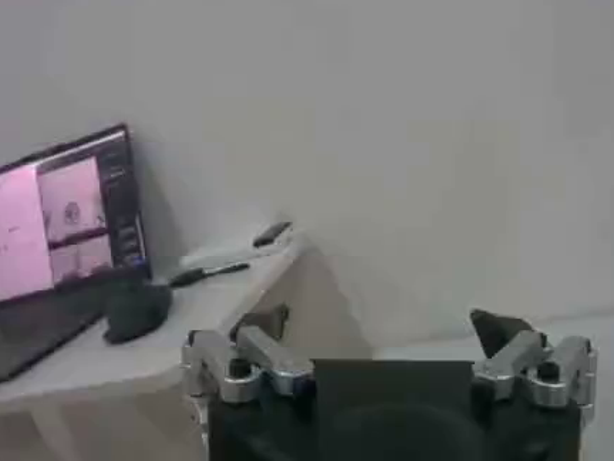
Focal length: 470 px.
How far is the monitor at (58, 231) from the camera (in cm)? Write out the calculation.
Physical size ≈ 23.6 cm
Edge pixels: (44, 151), (69, 286)
Size in pixels = √((69 − 44)² + (286 − 151)²) = 137 px
Distance from the camera = focal length × physical size ÷ size in pixels = 470 × 23.6 ÷ 137 = 81.0 cm
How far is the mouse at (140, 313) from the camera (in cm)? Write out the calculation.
Physical size ≈ 6.5 cm
Edge pixels: (107, 313), (167, 313)
Size in pixels = 167 − 107 = 60 px
Distance from the camera = focal length × physical size ÷ size in pixels = 470 × 6.5 ÷ 60 = 50.9 cm
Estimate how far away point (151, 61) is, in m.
0.73
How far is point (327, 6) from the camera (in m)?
0.65
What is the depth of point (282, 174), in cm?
72.1
